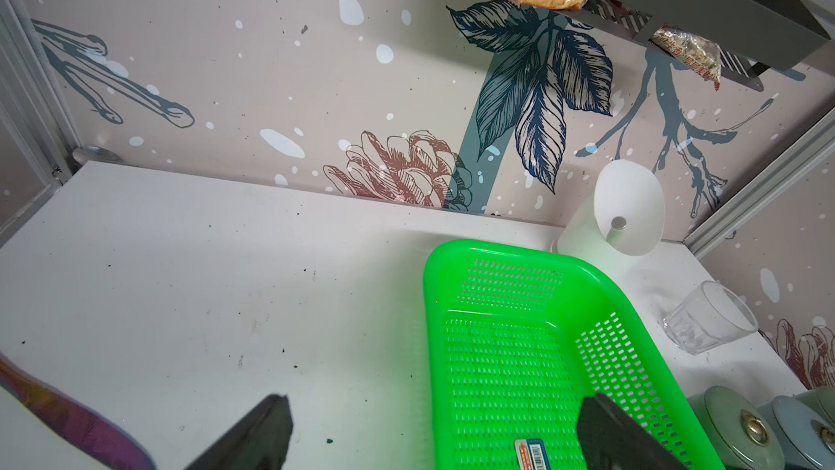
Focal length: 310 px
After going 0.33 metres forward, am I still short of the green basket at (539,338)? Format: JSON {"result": false}
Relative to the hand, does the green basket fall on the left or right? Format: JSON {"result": "right"}
